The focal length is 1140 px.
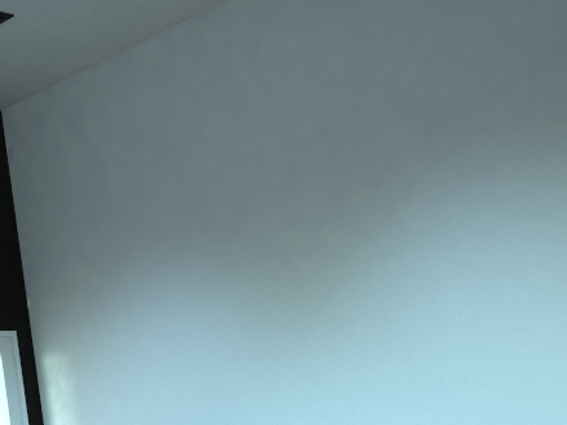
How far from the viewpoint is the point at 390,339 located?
5.98 metres

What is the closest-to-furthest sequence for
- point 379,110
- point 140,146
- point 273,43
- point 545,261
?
point 545,261, point 379,110, point 273,43, point 140,146

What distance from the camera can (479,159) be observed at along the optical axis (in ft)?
18.9

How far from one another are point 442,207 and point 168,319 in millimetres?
1919

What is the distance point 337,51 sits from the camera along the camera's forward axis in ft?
20.7

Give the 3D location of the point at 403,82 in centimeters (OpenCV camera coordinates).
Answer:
(60, -65, 604)

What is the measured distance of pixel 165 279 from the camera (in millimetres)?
6929

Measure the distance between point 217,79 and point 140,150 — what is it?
713 mm

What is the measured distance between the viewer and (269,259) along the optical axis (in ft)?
21.2

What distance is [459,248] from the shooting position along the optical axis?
5.79m

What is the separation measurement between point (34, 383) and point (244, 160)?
2.23 meters

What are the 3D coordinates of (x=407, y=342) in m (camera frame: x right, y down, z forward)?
(0.63, 0.67, 5.92)

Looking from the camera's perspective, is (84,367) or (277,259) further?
(84,367)

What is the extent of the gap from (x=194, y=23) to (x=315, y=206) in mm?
1415

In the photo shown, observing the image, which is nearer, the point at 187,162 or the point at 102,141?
the point at 187,162

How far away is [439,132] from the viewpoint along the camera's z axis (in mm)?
5899

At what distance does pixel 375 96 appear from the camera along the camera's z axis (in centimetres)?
614

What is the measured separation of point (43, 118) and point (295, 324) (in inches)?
97.5

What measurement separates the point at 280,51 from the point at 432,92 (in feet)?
3.25

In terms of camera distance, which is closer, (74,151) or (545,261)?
(545,261)

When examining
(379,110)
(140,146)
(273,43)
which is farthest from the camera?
(140,146)

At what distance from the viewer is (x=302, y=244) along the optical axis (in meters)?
6.34

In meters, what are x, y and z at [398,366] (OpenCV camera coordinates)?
(0.59, 0.79, 5.94)
